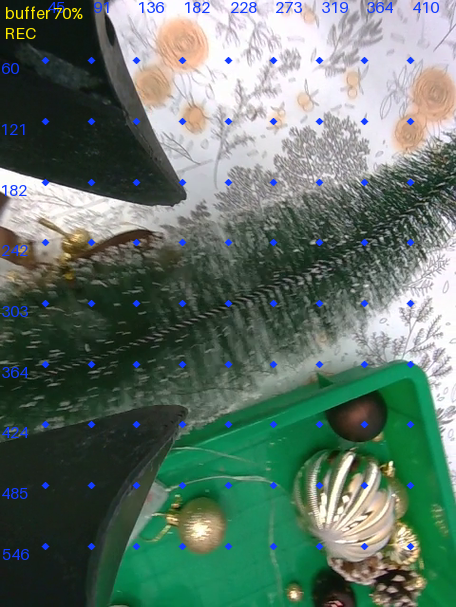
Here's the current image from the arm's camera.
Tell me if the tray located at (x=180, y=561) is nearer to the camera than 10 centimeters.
no

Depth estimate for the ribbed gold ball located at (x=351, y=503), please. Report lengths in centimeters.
25.7 centimeters

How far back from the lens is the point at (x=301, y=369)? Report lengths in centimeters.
31.6 centimeters

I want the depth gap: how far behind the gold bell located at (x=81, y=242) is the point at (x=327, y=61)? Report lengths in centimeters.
5.3 centimeters

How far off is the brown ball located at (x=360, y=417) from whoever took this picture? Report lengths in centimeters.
27.9 centimeters

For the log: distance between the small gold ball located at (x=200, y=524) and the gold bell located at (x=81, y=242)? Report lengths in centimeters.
22.2 centimeters

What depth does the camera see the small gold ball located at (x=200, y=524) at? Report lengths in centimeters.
27.4 centimeters

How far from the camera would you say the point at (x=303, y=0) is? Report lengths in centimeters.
29.7 centimeters

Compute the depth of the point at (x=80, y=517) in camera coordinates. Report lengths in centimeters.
6.9 centimeters

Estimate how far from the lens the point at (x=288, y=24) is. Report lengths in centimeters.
29.6 centimeters

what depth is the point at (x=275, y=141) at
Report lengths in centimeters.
30.1 centimeters

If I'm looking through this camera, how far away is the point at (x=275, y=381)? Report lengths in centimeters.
31.3 centimeters

